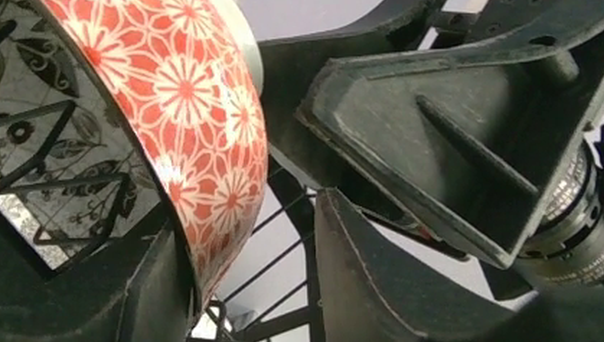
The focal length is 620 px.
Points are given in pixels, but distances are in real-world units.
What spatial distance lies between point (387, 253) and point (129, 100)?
2.03 inches

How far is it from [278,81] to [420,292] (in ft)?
0.428

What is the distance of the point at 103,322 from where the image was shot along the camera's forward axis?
0.068 m

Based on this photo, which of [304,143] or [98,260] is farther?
[304,143]

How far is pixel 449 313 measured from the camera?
0.074 metres

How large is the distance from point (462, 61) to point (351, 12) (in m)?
0.549

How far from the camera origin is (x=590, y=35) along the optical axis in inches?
7.21

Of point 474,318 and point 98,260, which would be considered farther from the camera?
point 98,260

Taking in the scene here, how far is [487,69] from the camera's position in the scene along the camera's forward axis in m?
0.176

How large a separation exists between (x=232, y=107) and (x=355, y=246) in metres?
0.042

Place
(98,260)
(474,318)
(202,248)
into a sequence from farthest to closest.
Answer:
(202,248)
(98,260)
(474,318)

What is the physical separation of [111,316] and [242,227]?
0.211ft

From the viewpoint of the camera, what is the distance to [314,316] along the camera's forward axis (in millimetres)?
328

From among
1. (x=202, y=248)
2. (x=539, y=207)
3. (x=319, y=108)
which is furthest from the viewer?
(x=539, y=207)

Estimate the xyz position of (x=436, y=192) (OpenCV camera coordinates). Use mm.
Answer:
(37, 6, 177)

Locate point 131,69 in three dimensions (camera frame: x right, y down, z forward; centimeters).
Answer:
(-3.1, -1.8, 11.0)

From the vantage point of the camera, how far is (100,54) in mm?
106

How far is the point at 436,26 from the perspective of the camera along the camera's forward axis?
0.821ft

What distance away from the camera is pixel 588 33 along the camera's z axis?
0.183 m

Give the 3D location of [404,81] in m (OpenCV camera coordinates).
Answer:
(0.026, -0.023, 0.161)

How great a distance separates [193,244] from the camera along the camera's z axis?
121 millimetres

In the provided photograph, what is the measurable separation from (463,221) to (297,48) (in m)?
0.078
